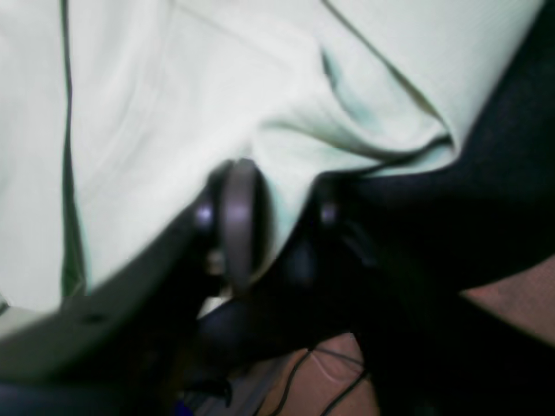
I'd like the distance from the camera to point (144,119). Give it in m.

About 0.135 m

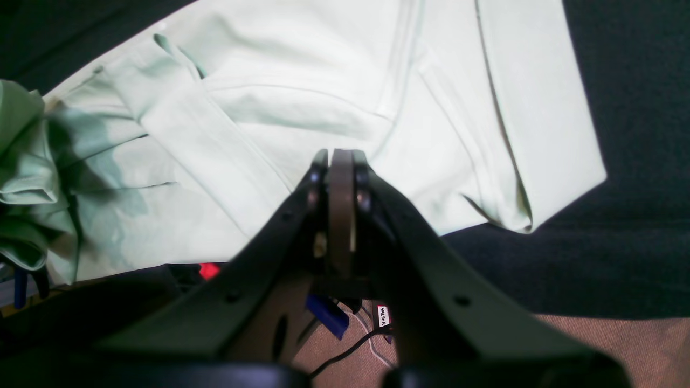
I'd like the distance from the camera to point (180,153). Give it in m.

About 0.230 m

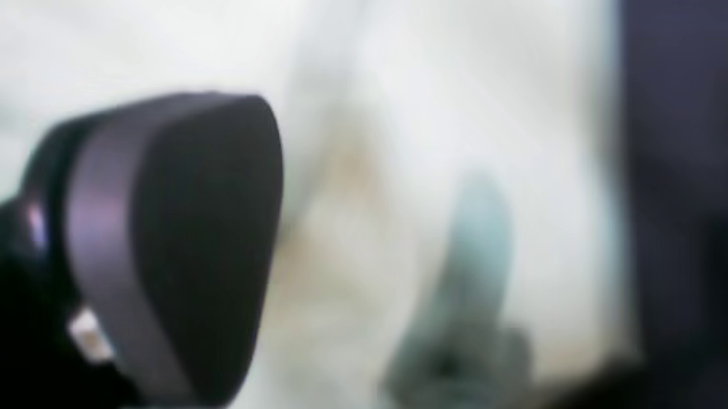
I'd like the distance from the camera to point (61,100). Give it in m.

About 0.276 m

